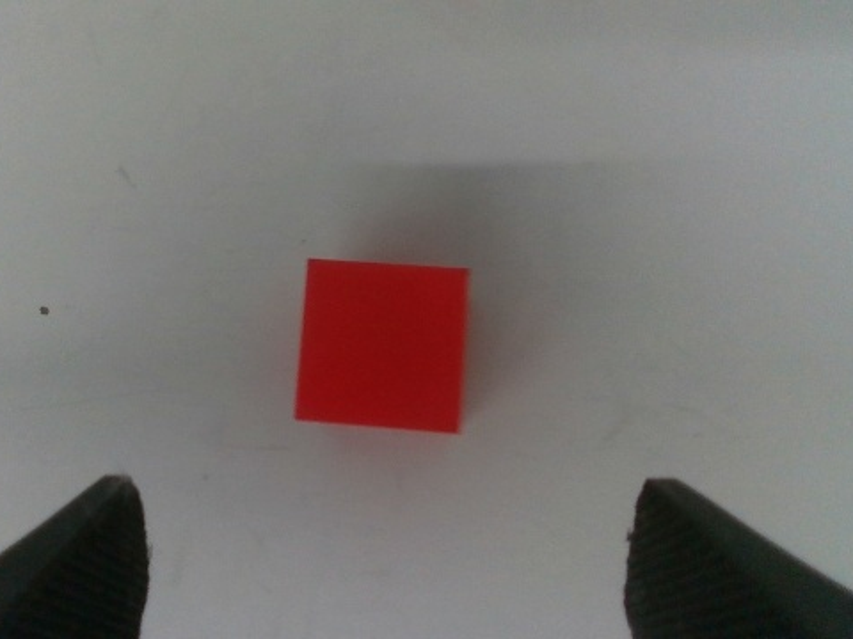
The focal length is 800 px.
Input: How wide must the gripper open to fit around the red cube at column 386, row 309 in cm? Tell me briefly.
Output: 4.8 centimeters wide.
